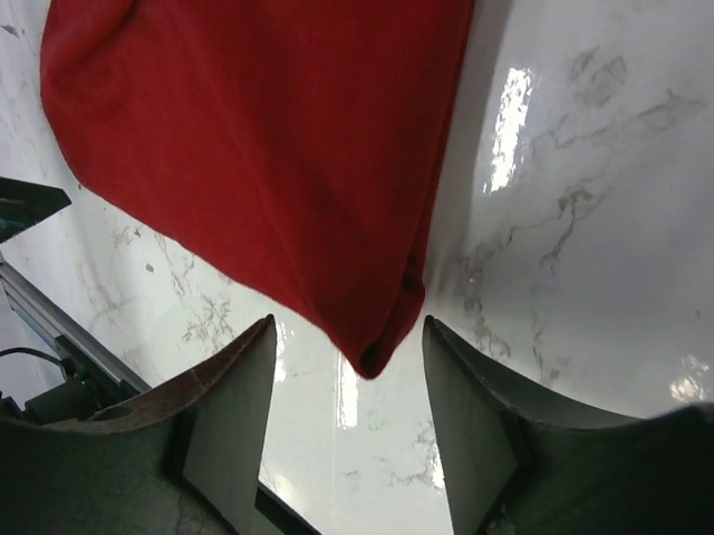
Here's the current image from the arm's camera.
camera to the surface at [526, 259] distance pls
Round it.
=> 13 centimetres.
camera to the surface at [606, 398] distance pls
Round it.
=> 13 centimetres.
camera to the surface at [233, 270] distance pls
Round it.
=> 19 centimetres.
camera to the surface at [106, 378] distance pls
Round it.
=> 46 centimetres.
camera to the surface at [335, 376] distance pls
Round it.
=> 21 centimetres.
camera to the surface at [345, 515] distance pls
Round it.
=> 26 centimetres.
